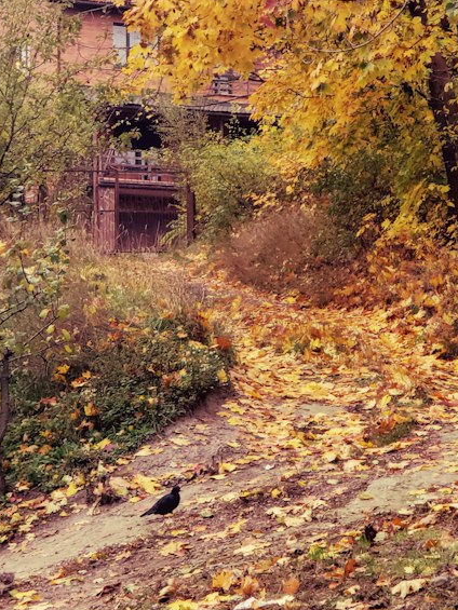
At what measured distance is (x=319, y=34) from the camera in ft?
42.8

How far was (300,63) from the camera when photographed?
14067 millimetres

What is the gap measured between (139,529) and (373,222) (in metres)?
10.6

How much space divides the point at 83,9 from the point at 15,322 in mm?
23379

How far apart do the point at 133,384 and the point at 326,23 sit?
12.5 ft

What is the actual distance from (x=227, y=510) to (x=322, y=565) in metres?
1.90

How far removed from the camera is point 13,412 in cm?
1087

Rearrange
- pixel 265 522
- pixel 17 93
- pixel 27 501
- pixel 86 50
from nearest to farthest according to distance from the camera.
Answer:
1. pixel 265 522
2. pixel 27 501
3. pixel 17 93
4. pixel 86 50

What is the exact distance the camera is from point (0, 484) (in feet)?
32.4

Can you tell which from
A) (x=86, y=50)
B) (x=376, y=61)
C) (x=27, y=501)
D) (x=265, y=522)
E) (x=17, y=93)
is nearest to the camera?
(x=265, y=522)

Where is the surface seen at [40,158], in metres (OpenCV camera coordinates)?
(-2.90, -2.27, 18.17)

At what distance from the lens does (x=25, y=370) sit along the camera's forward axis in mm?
11274

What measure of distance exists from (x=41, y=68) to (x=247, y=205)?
483cm

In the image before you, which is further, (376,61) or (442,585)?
(376,61)

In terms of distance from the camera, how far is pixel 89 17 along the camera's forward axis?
108ft

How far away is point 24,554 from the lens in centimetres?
862

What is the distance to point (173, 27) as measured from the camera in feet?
43.5

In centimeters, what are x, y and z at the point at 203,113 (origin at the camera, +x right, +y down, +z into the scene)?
(-61, -451, 2752)

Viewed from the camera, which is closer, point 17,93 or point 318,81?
point 318,81

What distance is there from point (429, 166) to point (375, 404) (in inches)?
272

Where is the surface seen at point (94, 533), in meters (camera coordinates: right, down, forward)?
(-0.95, 1.61, 8.67)

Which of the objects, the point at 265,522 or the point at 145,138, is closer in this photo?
the point at 265,522

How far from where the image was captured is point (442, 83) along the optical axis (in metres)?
15.7
